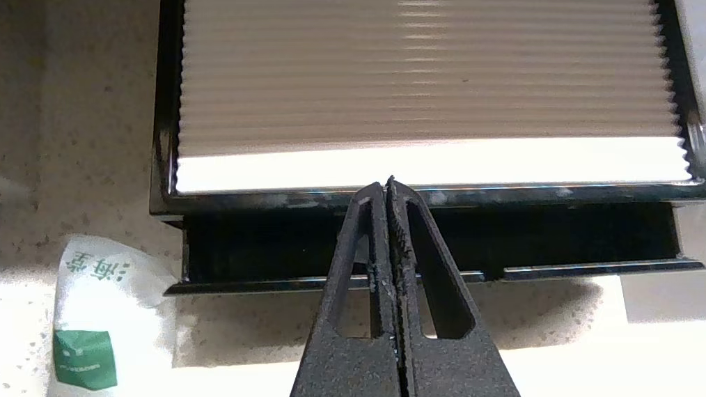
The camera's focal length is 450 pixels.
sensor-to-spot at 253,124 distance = 0.179 m
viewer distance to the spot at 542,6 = 0.201 m
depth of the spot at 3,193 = 0.217 m
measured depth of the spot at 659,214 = 0.203 m
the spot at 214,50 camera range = 0.187 m
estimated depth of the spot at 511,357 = 0.227 m
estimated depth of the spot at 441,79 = 0.189 m
